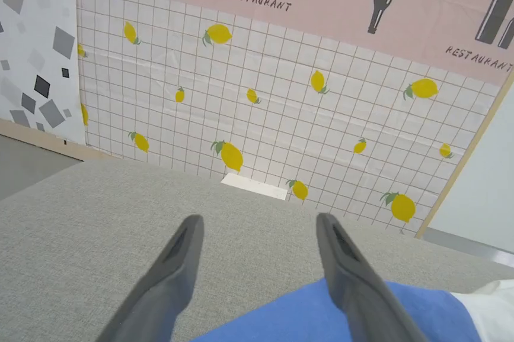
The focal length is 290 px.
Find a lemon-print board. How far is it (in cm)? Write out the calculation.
Position in the image: (254, 89)
Edge pixels: (88, 117), (483, 117)
Size in pixels = 483 - 88 = 395 px
Physical size: about 126.8 cm
Depth = focal length * physical size / size in pixels = 290 * 126.8 / 395 = 93.1 cm
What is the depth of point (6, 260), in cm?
28.1
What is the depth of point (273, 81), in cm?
86.5
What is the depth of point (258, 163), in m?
0.997
